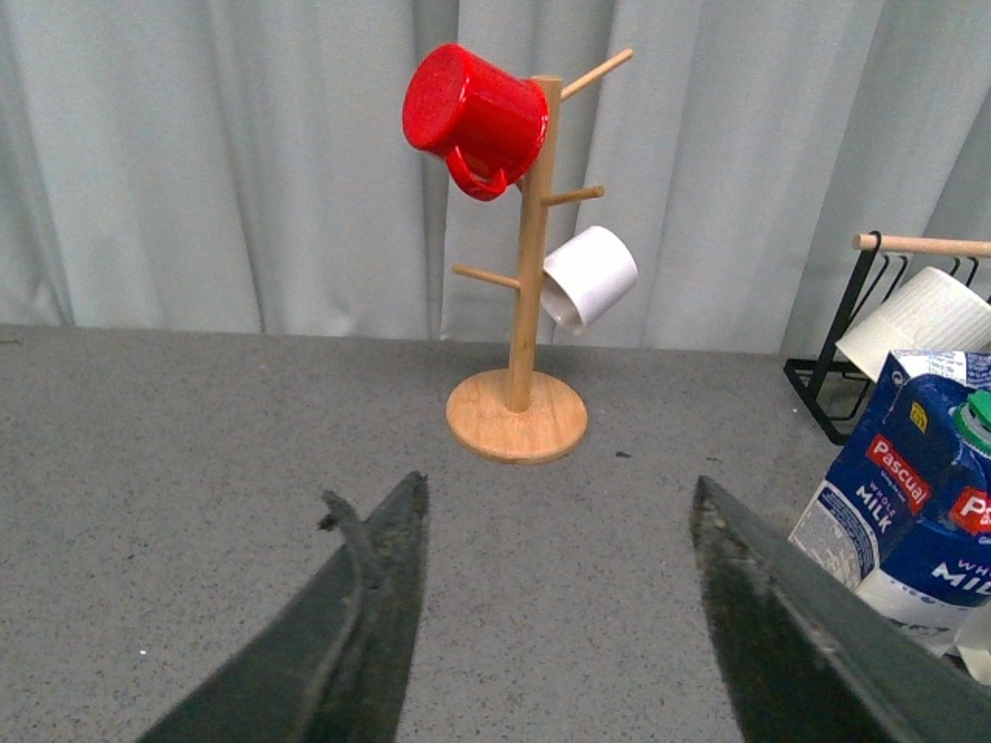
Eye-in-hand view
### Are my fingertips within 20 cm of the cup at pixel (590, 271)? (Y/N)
N.

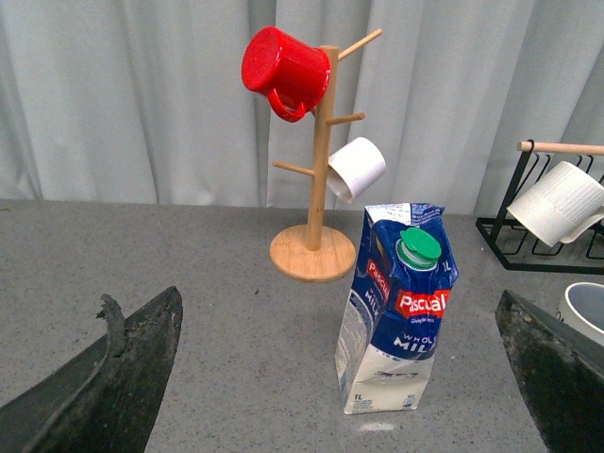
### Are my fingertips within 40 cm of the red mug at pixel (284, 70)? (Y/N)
Y.

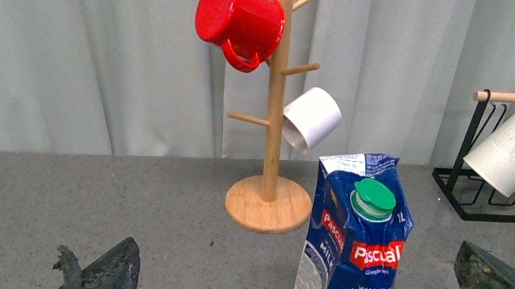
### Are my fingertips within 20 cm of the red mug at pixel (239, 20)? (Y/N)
N.

